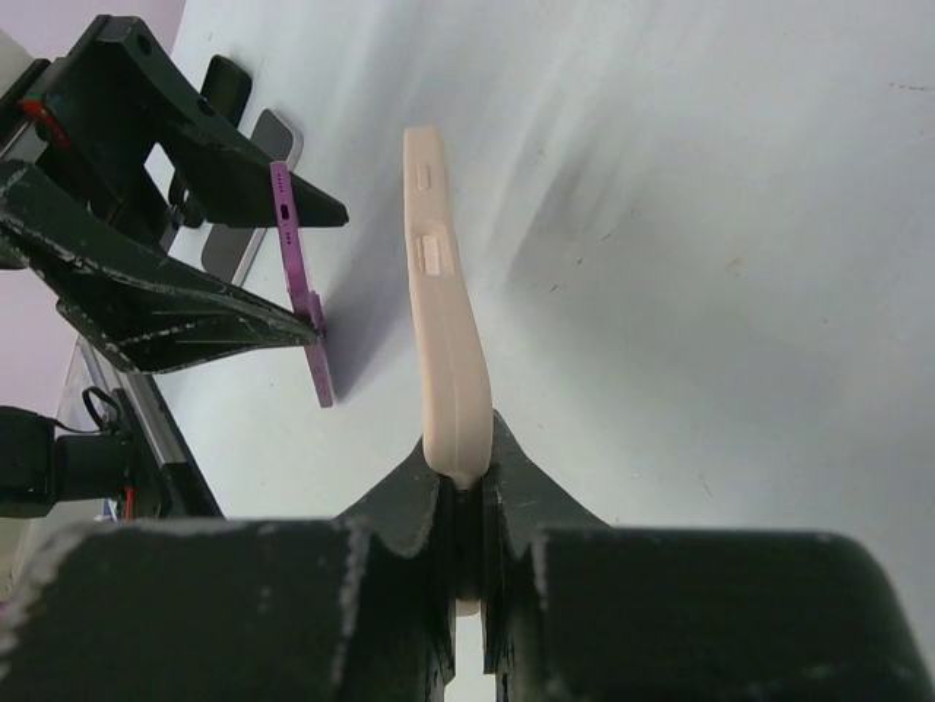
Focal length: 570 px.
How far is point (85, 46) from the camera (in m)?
0.223
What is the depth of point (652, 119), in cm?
23.1
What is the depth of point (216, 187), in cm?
28.4
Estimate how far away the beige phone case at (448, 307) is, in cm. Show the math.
True size ≈ 1.1 cm
Edges: (413, 311), (469, 306)
Size in pixels = √((469 - 413)² + (311 - 306)²) = 56 px
Depth = focal length · true size / size in pixels = 570 · 1.1 / 56 = 11.2 cm
